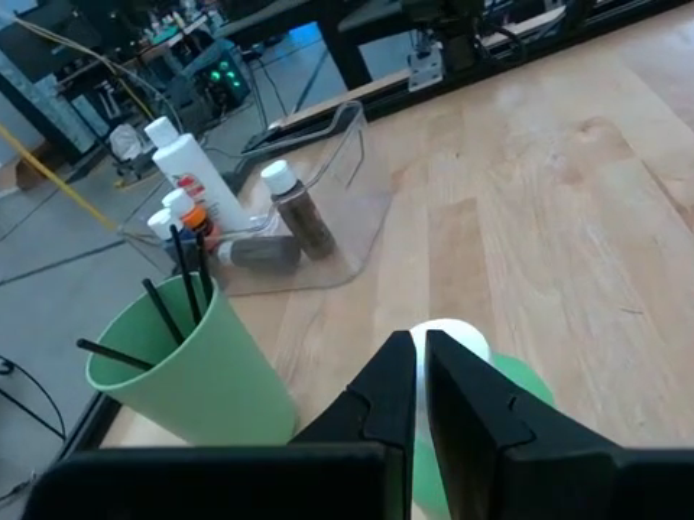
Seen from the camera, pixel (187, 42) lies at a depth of 4477 mm.
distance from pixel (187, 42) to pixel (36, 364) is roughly 3283 mm
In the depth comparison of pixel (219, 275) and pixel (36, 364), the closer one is pixel (219, 275).
